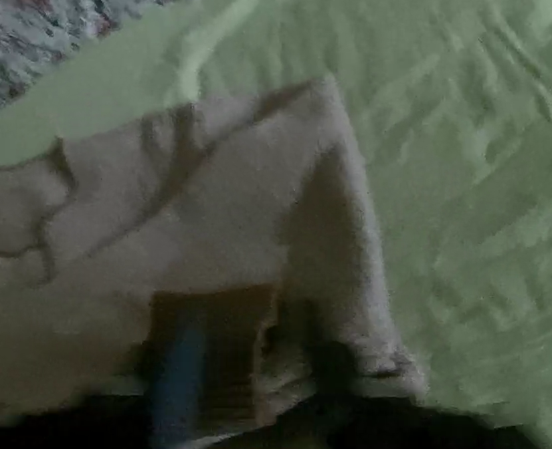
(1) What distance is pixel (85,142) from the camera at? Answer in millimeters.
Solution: 275
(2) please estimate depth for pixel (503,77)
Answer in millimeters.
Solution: 186
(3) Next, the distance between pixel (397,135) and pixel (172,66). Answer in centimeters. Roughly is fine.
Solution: 20
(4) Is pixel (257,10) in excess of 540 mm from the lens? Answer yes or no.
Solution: no
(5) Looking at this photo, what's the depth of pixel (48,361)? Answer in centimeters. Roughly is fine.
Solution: 21
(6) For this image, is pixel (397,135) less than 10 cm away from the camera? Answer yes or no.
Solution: no
